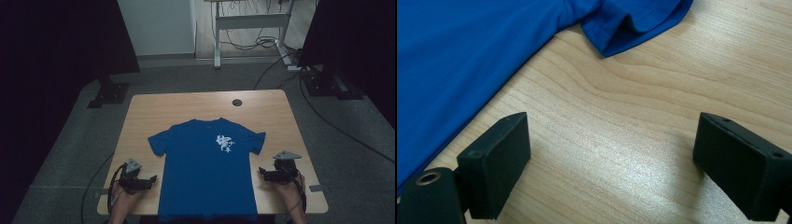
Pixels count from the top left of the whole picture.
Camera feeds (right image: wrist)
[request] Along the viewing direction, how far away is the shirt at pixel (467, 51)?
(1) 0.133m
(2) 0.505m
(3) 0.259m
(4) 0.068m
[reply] 1
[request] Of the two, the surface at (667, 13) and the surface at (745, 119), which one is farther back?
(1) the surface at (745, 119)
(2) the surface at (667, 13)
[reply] 2
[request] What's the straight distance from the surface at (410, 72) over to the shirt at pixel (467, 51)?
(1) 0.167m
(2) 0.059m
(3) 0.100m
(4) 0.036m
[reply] 4
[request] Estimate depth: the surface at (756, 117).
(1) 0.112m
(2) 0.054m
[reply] 1
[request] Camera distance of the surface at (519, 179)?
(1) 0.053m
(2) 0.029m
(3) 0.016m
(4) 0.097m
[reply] 4
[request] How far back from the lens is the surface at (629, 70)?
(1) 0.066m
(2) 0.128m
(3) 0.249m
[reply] 2
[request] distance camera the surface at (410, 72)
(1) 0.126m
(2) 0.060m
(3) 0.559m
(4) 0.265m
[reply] 1
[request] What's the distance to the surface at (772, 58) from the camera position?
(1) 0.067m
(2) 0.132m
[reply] 2
